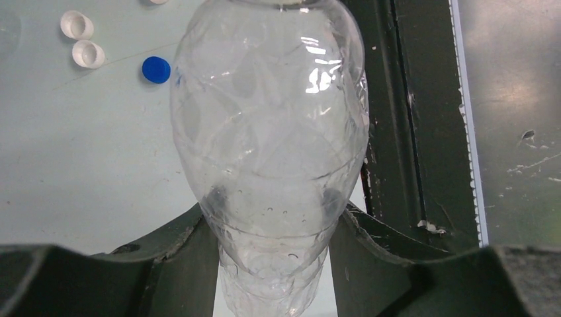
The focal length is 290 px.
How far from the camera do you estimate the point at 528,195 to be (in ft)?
1.075

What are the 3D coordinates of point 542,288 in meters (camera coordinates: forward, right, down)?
(0.033, 0.031, 0.015)

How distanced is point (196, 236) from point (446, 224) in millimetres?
337

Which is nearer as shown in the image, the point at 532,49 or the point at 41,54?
the point at 532,49

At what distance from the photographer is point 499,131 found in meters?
0.322

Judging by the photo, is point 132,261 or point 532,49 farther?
point 532,49

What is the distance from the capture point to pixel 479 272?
0.041 metres

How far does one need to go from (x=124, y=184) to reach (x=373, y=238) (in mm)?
356

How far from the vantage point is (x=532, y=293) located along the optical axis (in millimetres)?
34

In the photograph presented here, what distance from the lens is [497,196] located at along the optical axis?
33.0cm

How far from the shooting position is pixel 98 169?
357 millimetres

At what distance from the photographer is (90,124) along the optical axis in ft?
1.154

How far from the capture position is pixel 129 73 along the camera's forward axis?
0.342 m

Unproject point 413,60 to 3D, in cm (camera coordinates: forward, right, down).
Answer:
(31.8, 14.8, -11.1)

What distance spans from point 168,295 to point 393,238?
6.3cm

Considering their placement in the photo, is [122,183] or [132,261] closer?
[132,261]

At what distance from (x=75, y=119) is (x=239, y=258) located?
37.1cm

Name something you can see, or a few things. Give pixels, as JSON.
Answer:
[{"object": "clear bottle", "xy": [271, 132]}]
